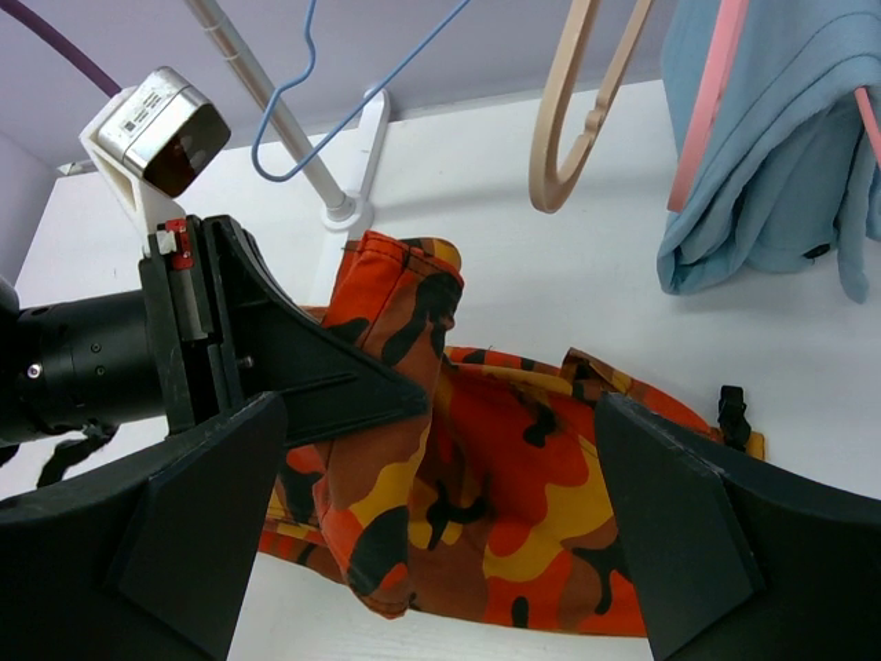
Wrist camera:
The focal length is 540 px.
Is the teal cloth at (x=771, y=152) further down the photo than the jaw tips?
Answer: No
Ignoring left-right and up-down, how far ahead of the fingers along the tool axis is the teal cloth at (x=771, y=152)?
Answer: 22.8 centimeters
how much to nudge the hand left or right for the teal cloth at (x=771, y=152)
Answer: Right: 21.2 centimeters
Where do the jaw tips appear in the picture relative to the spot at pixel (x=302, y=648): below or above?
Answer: Above
